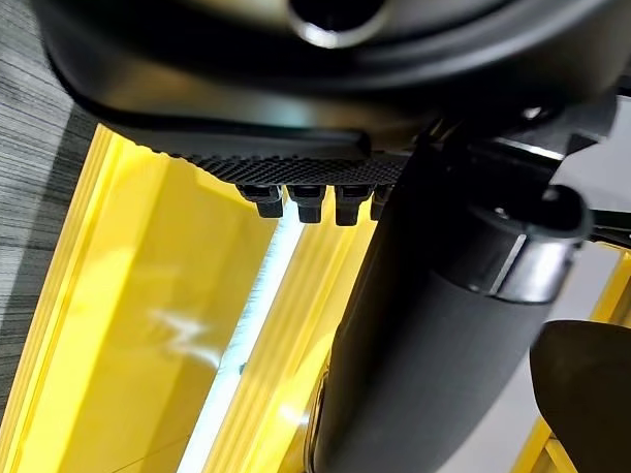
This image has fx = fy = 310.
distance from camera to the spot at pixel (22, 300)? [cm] 62.3
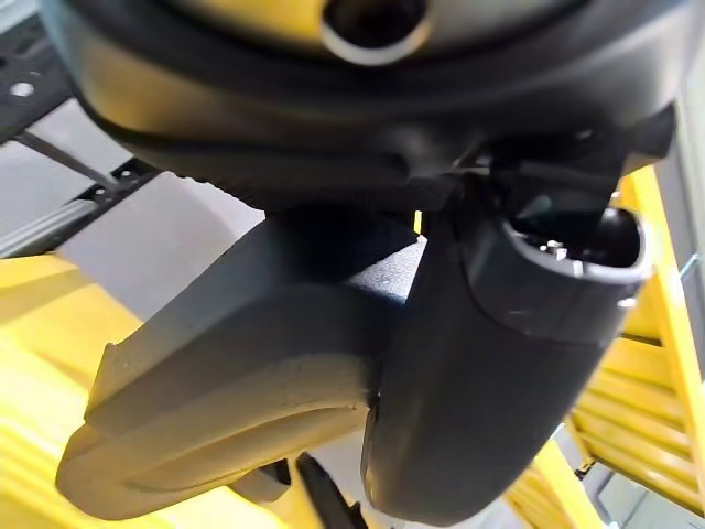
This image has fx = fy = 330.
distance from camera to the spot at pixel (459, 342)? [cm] 7.0
